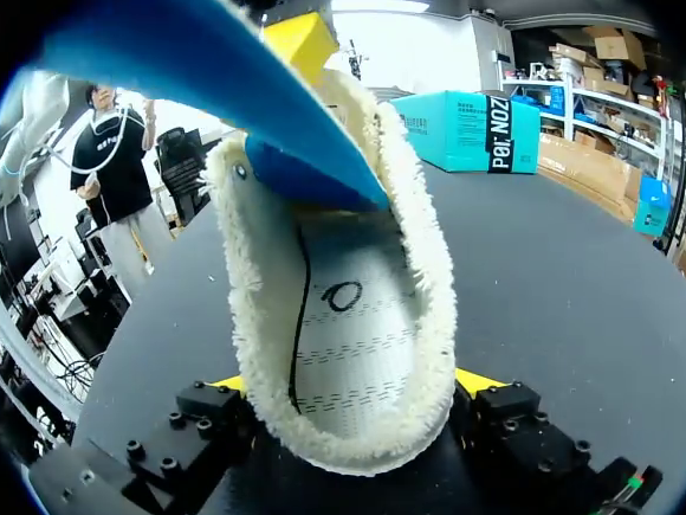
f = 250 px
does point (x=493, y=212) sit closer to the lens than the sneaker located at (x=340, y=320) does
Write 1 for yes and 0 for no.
0

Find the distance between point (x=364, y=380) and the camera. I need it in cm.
8.0 cm

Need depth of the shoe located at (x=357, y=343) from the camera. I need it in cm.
9.4 cm

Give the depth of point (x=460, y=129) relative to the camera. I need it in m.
0.340 m

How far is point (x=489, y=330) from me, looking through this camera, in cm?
11.5 cm

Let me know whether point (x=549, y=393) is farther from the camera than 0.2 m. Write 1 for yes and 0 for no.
0

